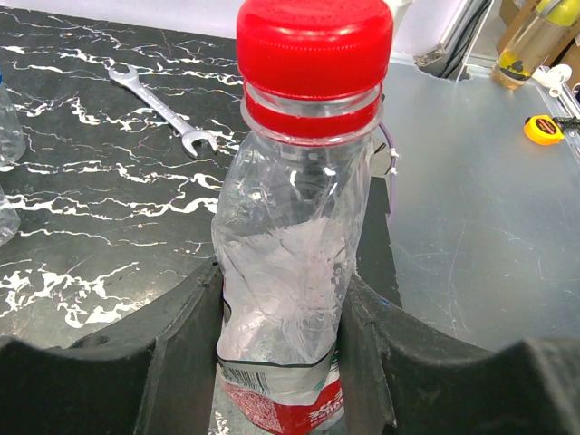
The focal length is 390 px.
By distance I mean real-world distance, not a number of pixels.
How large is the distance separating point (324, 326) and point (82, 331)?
0.36 metres

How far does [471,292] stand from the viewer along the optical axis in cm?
49.7

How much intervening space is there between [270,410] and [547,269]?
55.1 centimetres

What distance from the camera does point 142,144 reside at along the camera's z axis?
20.98 inches

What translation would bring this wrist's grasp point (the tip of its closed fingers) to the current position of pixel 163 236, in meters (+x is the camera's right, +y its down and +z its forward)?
(-0.144, 0.003, 0.311)

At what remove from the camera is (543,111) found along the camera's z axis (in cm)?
77.2

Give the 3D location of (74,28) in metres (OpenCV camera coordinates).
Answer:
(-0.361, -0.317, 0.646)

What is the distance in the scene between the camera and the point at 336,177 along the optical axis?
0.09m

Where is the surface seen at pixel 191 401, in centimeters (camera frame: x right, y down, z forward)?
(-2.4, 4.5, 9.5)

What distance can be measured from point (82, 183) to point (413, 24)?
635 millimetres

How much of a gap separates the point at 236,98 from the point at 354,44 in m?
0.58

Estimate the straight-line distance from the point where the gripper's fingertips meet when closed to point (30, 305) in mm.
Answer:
357

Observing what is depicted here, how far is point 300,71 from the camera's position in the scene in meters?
0.07

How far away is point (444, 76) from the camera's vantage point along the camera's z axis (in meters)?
0.77

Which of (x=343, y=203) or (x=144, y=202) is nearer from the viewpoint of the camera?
(x=343, y=203)

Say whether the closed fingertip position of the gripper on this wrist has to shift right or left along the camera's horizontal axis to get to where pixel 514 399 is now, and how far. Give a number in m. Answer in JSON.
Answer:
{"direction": "right", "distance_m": 0.027}

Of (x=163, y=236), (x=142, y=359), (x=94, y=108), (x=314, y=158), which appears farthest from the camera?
(x=94, y=108)

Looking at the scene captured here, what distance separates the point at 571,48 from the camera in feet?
7.40

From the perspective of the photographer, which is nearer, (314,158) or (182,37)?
(314,158)

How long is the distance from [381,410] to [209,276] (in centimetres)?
6.6

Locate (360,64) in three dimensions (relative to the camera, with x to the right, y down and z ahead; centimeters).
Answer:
(1.3, -2.8, 7.2)

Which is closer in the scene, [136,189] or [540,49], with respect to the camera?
[136,189]

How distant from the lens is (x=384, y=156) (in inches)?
23.67

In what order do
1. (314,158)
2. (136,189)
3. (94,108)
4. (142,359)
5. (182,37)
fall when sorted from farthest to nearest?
1. (182,37)
2. (94,108)
3. (136,189)
4. (314,158)
5. (142,359)

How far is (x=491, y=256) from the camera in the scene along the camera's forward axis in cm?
53.8

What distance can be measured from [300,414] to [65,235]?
40.3 cm

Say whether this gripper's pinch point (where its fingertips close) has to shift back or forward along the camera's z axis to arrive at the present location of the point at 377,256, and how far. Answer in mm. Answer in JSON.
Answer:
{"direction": "forward", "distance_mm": 349}
